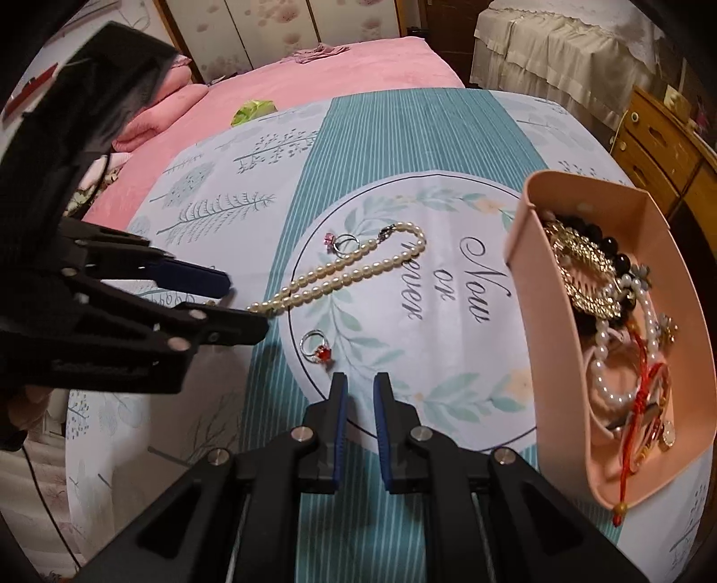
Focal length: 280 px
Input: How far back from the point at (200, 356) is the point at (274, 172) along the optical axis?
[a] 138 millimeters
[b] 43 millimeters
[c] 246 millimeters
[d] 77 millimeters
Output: [d] 77 millimeters
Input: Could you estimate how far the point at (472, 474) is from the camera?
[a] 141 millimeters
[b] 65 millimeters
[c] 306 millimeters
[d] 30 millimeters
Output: [b] 65 millimeters
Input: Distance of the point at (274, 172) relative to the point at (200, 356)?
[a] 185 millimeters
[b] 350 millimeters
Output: [a] 185 millimeters
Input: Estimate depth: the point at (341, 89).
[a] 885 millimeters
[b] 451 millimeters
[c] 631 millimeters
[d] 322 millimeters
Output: [c] 631 millimeters
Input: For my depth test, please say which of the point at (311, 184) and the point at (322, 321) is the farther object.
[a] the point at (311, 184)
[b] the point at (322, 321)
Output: [a] the point at (311, 184)
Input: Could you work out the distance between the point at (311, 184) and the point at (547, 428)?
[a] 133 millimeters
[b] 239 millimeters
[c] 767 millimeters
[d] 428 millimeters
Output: [b] 239 millimeters
